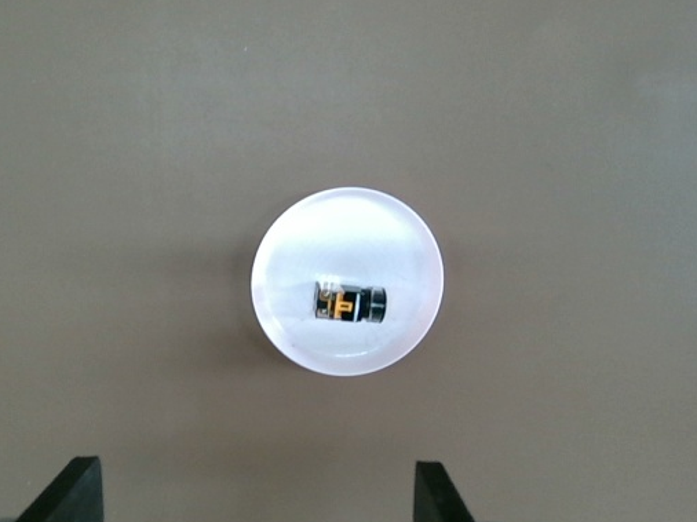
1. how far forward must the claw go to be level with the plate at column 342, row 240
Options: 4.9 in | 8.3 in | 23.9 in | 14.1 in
14.1 in
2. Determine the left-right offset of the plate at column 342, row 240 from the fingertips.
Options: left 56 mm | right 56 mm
right 56 mm
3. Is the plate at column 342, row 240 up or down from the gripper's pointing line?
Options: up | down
up
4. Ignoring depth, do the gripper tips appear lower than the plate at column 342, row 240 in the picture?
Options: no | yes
yes
